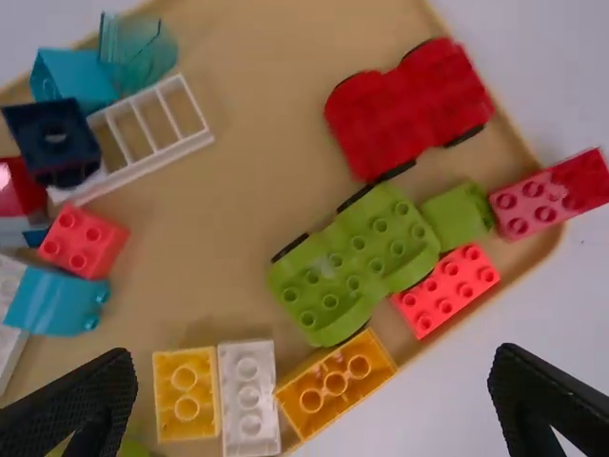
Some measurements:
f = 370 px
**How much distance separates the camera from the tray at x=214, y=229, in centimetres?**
22.8 centimetres

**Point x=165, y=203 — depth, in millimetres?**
227 millimetres

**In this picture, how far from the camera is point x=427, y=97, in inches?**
8.4 inches

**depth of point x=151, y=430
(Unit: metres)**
0.220 metres

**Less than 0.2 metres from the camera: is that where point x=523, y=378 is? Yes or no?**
yes

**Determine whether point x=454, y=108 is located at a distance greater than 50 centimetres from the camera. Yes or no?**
no

